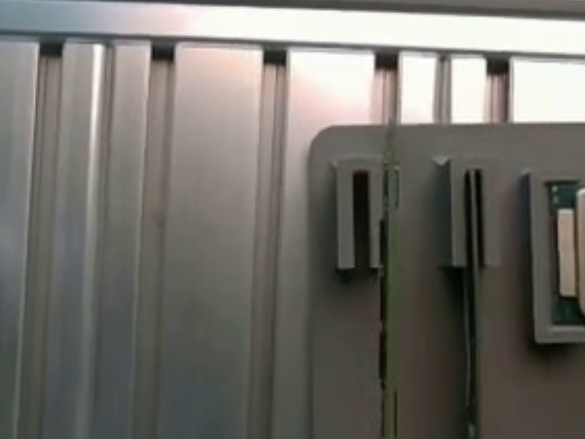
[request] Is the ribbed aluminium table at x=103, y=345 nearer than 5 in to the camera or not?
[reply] no
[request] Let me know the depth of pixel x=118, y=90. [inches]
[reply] 11.7 in
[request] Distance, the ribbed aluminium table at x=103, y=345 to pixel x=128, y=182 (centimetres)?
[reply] 5.8 cm
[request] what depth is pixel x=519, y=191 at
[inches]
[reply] 11.0 in
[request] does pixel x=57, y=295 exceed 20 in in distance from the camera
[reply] no
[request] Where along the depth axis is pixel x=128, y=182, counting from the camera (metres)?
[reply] 0.295 m
